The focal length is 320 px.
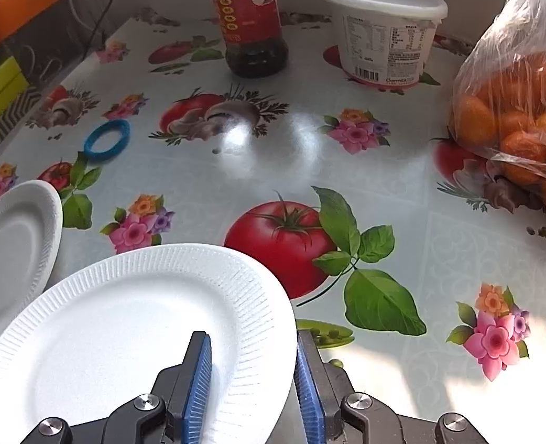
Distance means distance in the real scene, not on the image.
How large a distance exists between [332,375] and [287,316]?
0.032 meters

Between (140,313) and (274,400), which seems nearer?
(274,400)

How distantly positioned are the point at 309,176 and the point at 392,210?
6.1 centimetres

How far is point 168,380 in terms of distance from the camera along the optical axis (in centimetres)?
8.2

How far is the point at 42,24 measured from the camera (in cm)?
38.8

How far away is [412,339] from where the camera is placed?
0.501ft

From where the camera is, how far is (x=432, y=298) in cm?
16.4

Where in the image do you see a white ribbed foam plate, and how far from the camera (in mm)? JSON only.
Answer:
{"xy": [123, 347], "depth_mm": 133}

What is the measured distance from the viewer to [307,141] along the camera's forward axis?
0.796 ft

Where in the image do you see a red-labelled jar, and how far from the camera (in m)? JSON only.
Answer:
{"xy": [249, 11], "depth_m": 0.248}

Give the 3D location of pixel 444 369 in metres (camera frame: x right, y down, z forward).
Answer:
(0.093, 0.074, 0.140)

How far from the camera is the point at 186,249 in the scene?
161 millimetres

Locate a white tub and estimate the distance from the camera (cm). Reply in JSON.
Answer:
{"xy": [385, 32], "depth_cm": 22.5}

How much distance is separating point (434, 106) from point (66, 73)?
589mm

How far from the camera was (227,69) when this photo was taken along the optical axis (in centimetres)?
32.9

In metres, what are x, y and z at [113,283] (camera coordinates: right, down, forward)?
(-0.087, 0.032, 0.158)

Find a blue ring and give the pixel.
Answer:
(107, 137)

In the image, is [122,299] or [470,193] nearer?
[122,299]

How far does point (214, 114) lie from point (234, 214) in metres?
0.118

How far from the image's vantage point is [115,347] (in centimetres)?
13.3

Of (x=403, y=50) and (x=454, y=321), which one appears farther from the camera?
(x=403, y=50)
